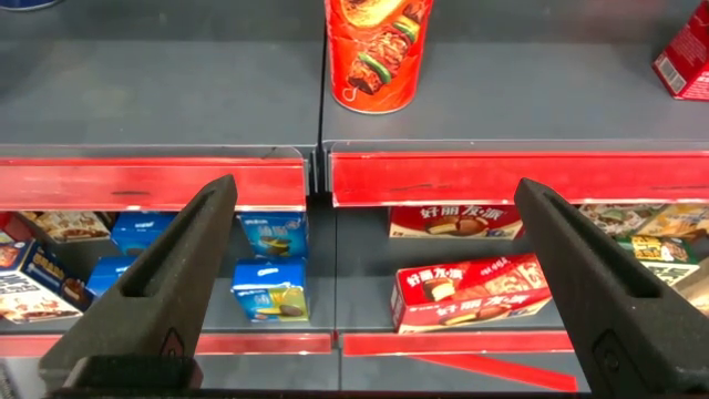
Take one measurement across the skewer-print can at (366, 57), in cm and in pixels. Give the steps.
Physical size: about 6.2 cm
Edges: (329, 57), (422, 57)
Size in the image = 422 - 329 = 93 px
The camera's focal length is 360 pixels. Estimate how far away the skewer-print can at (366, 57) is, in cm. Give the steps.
Depth = focal length * physical size / size in the image = 360 * 6.2 / 93 = 24.0 cm
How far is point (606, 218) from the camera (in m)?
0.532
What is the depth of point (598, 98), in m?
0.271
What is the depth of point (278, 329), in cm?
51.2
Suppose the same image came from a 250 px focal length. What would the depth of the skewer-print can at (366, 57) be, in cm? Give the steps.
Depth = focal length * physical size / size in the image = 250 * 6.2 / 93 = 16.7 cm
